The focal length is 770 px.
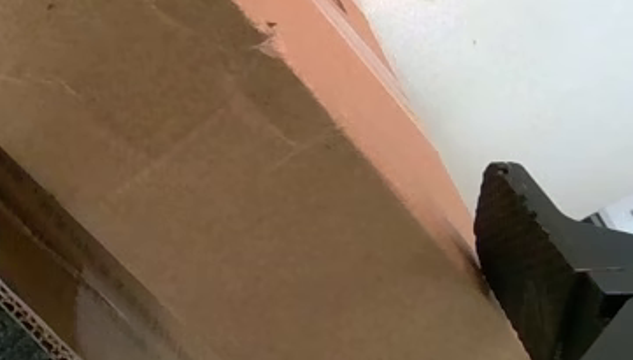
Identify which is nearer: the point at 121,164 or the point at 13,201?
the point at 121,164

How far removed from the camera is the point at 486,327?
0.523 ft

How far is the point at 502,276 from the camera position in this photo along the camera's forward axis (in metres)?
0.156

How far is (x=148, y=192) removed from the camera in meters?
0.137

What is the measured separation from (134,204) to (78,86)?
25mm

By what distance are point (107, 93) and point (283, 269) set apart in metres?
0.048

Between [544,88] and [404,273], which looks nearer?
[404,273]

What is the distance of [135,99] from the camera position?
0.128m

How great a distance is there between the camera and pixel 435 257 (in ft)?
0.492

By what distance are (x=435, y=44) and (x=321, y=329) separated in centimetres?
27.5

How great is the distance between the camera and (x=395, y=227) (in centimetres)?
14.6

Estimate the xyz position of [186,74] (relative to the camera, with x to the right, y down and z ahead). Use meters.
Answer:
(-0.022, -0.018, 0.126)

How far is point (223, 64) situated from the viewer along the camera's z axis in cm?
12.6

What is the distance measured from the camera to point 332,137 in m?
0.135

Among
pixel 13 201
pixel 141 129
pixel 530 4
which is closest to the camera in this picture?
pixel 141 129

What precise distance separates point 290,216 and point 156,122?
0.031 metres

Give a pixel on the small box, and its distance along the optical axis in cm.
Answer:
(132, 65), 12.5 cm

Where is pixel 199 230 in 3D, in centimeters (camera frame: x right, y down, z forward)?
(-2.2, 0.9, 14.2)
